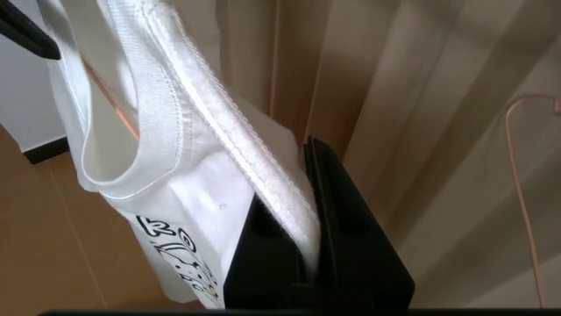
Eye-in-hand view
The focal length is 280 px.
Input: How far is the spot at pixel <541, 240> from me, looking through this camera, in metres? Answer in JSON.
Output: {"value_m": 0.507}
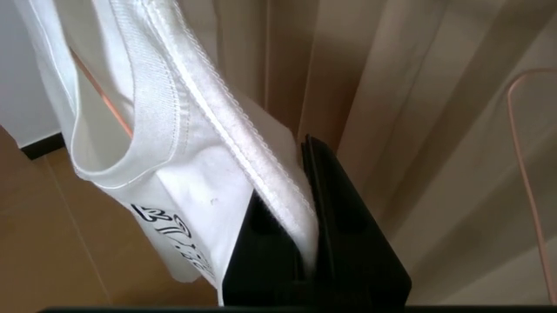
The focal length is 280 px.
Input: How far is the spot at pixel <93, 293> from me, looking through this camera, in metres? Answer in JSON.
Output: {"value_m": 1.113}
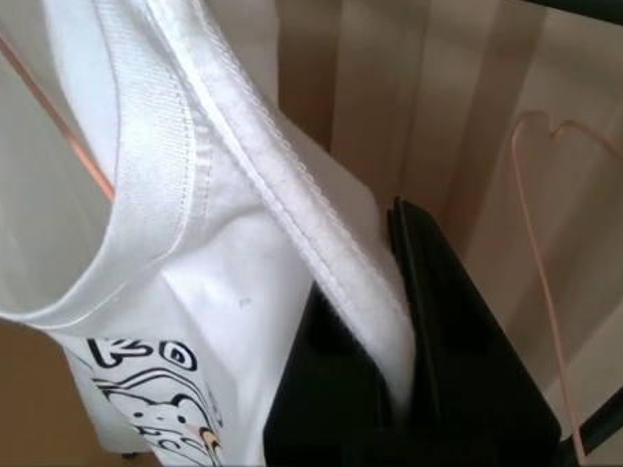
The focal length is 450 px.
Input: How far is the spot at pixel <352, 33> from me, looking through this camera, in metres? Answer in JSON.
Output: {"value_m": 0.554}
